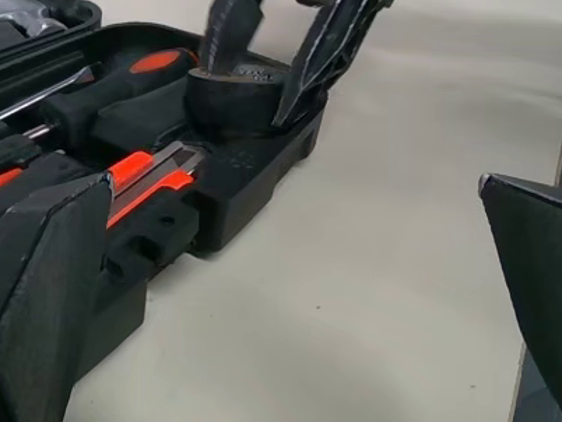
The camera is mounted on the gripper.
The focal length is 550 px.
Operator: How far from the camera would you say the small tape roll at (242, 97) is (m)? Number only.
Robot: 0.22
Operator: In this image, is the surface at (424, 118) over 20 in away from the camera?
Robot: No
